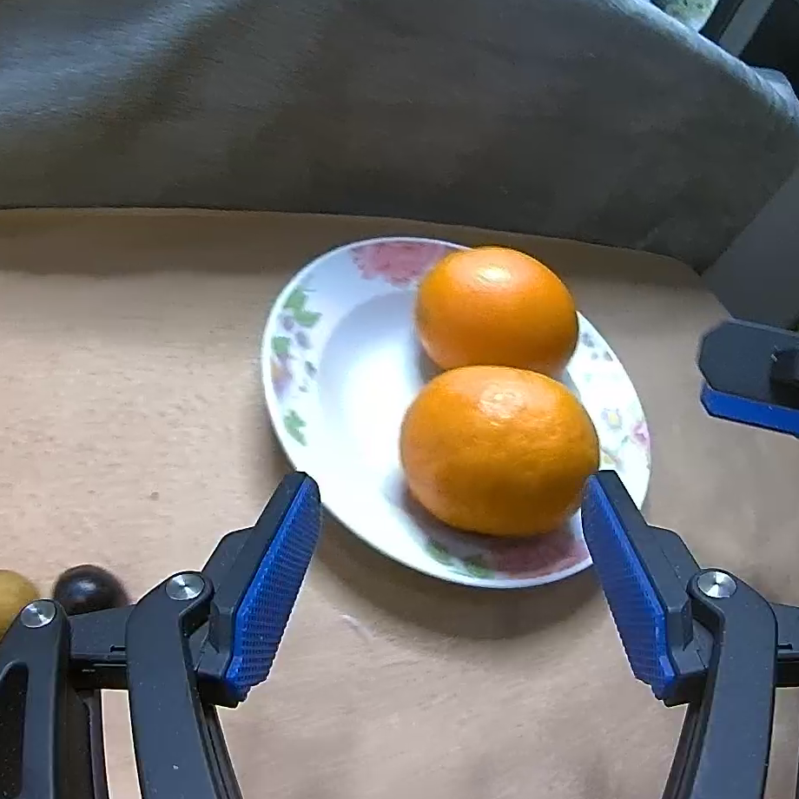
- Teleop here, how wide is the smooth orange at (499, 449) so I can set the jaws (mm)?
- I'd estimate 67 millimeters.
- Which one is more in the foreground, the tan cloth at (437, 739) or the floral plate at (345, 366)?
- The tan cloth.
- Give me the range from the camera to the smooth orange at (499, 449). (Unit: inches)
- The smooth orange at (499, 449) sits about 6.3 inches away.
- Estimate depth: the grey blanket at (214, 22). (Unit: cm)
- Depth: 17.1 centimeters.
